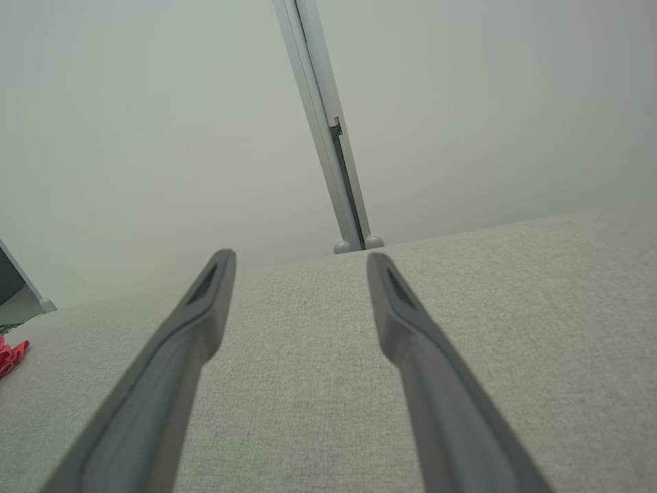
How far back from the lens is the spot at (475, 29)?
528 mm
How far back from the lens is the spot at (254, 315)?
353 mm
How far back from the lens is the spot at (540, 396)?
203 mm
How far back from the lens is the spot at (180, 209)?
755 mm
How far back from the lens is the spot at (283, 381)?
260 mm
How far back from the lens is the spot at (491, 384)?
217 mm
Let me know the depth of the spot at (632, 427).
177 mm
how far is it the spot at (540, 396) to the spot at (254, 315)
254 mm
